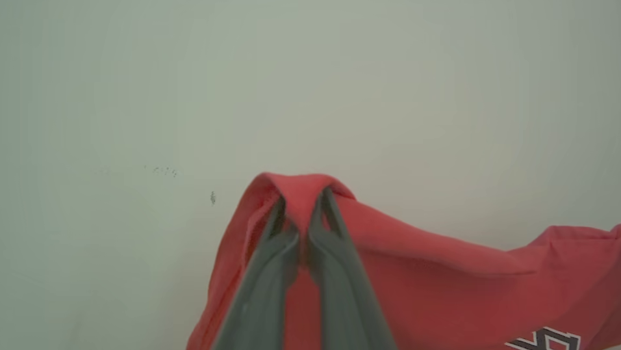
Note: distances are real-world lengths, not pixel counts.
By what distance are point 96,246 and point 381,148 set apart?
0.225 meters

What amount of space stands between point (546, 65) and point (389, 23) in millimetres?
259

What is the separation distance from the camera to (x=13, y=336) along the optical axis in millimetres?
191

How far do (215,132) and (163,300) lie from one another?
131mm

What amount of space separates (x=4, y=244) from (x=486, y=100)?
45.2cm

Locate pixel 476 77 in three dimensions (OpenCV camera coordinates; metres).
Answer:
(0.181, -0.106, 0.349)

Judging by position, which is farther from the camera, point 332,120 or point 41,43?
point 332,120

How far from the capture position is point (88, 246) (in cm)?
19.8

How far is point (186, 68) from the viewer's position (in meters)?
0.198

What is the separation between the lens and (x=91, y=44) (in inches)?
6.92

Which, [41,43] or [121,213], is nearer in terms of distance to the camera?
[41,43]

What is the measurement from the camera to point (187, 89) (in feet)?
0.660

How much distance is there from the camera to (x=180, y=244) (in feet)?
0.727

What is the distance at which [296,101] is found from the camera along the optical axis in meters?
0.230

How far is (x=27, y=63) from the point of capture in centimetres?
16.6

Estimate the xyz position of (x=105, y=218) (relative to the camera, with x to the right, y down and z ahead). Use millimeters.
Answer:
(-134, 29, 199)
